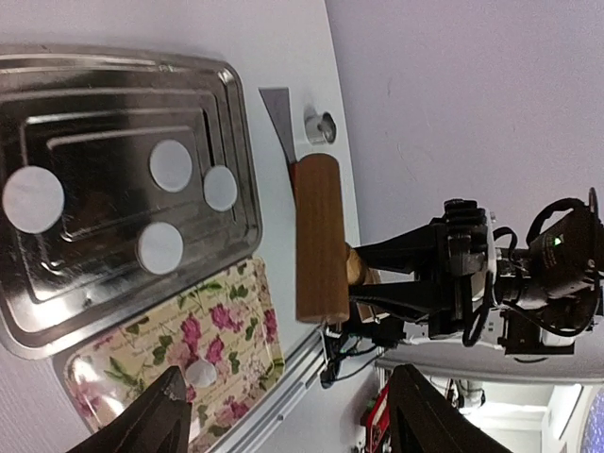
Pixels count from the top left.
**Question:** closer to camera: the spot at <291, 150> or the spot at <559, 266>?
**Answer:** The spot at <559, 266>

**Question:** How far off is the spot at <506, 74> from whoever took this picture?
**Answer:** 524 millimeters

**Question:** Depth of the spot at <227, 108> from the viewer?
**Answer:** 398 millimeters

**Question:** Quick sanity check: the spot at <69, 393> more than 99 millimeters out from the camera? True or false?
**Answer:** True

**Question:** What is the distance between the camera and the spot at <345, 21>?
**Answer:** 669 millimeters

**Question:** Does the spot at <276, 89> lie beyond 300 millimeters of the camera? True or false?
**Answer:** True

